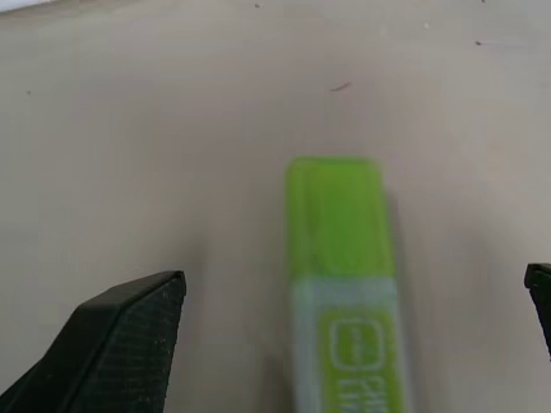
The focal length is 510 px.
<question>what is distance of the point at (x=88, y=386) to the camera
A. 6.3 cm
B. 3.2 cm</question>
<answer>A</answer>
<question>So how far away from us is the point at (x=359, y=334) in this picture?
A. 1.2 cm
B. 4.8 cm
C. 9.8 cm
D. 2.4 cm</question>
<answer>C</answer>
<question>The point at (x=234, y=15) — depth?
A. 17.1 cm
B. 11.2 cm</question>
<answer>A</answer>
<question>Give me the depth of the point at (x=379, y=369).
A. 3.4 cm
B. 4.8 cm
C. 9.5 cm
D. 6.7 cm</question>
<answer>C</answer>
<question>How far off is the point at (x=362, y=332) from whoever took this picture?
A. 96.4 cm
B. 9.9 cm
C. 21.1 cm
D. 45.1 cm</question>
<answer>B</answer>
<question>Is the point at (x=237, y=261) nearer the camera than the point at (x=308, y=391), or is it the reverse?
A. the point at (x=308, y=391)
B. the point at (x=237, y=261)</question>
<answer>A</answer>
